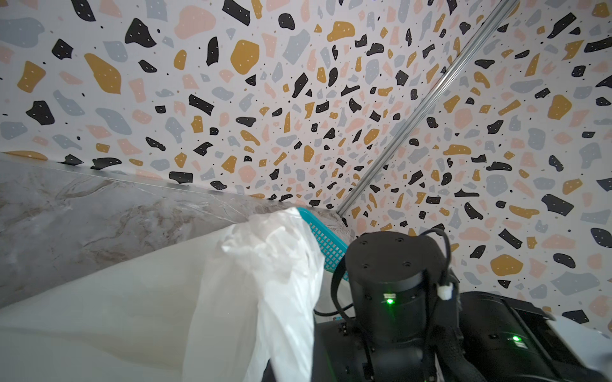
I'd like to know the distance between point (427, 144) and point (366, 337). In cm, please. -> 77.9 cm.
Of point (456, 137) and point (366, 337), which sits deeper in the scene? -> Point (456, 137).
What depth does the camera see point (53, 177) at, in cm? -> 39.0 cm.
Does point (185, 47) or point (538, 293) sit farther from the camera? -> Point (538, 293).
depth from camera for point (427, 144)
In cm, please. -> 77.0 cm.
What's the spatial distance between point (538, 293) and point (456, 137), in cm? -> 46.3 cm.
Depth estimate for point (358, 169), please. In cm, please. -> 87.1 cm.
